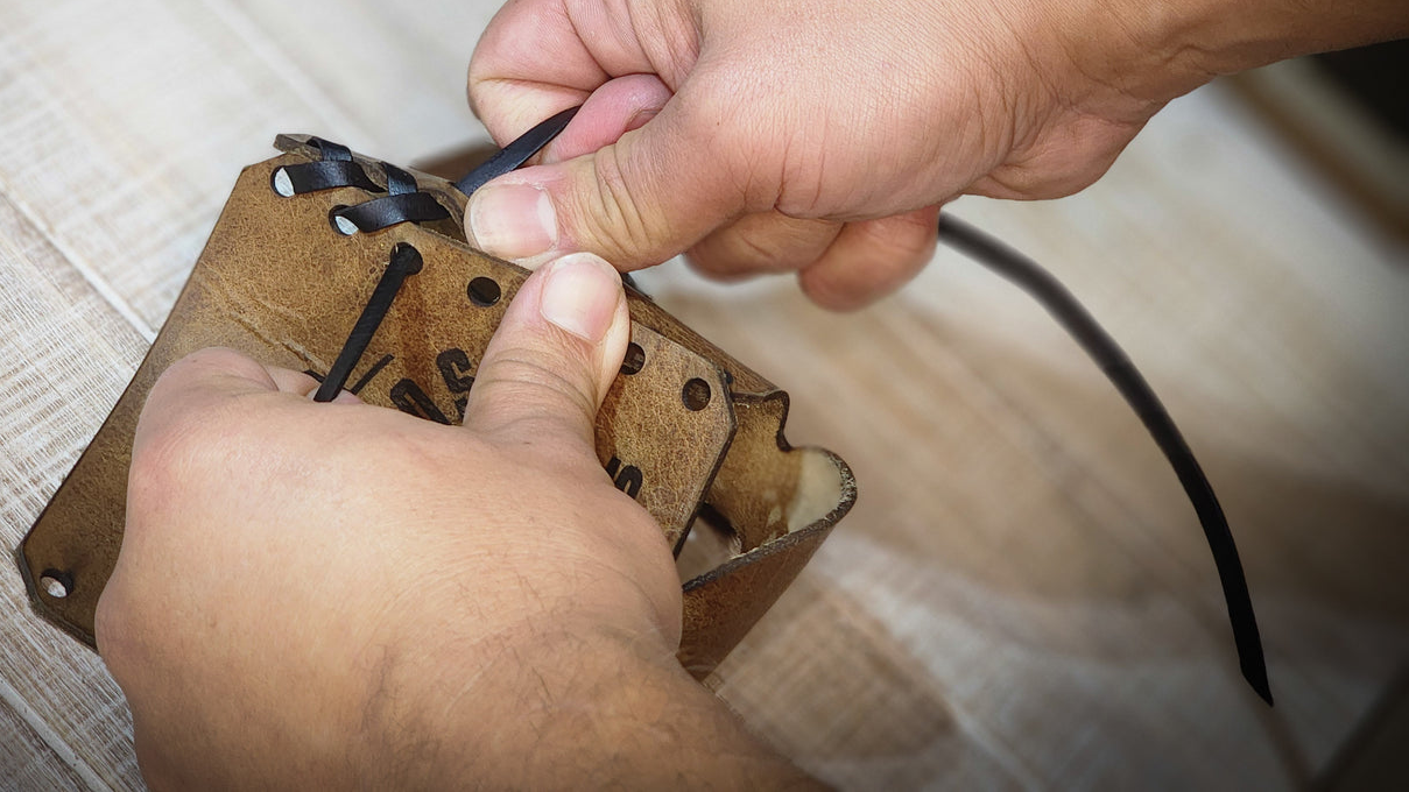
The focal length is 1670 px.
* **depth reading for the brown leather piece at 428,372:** 27.3 cm
